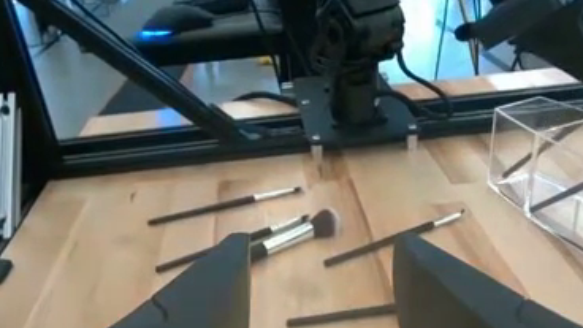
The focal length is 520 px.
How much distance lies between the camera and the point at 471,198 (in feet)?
1.572

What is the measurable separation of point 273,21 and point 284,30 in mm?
39

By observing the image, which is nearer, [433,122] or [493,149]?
[493,149]

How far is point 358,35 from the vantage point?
520 mm

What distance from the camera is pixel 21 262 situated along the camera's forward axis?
1.469 ft

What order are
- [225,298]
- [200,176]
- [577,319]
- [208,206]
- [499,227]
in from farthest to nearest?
[200,176]
[208,206]
[499,227]
[577,319]
[225,298]

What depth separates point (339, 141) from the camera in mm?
561

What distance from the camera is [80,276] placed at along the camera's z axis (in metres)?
0.424

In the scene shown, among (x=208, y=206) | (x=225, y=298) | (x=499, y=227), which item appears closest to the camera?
(x=225, y=298)

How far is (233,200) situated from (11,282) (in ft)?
0.682

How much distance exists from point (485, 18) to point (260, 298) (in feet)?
0.834

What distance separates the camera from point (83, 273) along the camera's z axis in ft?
1.404

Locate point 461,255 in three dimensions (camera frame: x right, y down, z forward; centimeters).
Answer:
(13.5, 7.3, 41.1)

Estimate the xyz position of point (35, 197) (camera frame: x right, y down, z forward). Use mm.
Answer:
(-279, 36, 549)

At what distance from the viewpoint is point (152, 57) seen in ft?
2.813

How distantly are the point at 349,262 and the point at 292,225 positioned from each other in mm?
69

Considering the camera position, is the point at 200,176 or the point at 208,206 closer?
the point at 208,206

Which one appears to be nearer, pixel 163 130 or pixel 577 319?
pixel 577 319

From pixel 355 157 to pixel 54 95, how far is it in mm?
2994

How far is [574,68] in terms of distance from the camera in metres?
0.396

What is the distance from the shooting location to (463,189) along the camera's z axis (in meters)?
0.496

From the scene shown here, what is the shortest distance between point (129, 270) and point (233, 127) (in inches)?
8.51

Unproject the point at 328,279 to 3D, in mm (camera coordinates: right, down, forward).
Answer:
(28, 90, 398)
